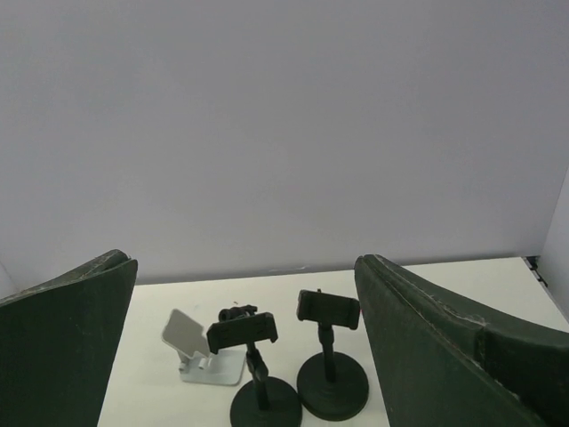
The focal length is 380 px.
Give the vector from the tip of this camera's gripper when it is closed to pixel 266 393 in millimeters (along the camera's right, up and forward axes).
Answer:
(-11, -247, 413)

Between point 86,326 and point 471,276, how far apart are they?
0.792m

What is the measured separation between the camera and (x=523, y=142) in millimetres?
669

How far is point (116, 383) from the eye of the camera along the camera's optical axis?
665mm

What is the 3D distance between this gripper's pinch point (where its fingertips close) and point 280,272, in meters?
0.721

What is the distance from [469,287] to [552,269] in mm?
164

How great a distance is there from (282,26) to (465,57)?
0.904ft

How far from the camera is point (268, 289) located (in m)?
0.812

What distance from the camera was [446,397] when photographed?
8.5cm

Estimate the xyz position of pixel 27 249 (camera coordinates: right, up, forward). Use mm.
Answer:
(-601, -84, 840)

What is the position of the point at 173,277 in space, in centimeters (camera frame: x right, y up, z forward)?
(-26.0, -14.9, 87.8)

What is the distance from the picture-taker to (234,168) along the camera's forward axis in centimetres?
70.6

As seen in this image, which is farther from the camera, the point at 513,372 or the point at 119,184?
the point at 119,184

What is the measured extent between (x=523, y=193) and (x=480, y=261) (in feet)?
0.509

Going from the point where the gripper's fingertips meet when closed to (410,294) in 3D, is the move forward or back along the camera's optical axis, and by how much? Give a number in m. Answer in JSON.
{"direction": "back", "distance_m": 0.044}

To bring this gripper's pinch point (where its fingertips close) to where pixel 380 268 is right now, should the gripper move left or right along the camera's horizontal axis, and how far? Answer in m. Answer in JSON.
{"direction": "right", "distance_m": 0.047}

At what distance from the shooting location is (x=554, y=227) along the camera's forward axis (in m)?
0.751

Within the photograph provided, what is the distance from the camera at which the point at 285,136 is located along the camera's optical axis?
0.667 m

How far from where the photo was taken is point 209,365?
2.166 ft

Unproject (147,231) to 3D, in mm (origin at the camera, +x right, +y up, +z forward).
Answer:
(-295, -39, 800)

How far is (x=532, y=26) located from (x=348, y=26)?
0.253 meters

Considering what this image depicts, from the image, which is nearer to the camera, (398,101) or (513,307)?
(398,101)

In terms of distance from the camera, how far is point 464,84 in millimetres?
613

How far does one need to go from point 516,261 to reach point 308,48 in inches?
22.75

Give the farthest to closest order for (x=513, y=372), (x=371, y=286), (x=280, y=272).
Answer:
1. (x=280, y=272)
2. (x=371, y=286)
3. (x=513, y=372)

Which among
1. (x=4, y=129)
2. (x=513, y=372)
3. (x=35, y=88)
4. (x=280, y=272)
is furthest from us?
(x=280, y=272)

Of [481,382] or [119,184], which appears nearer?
[481,382]
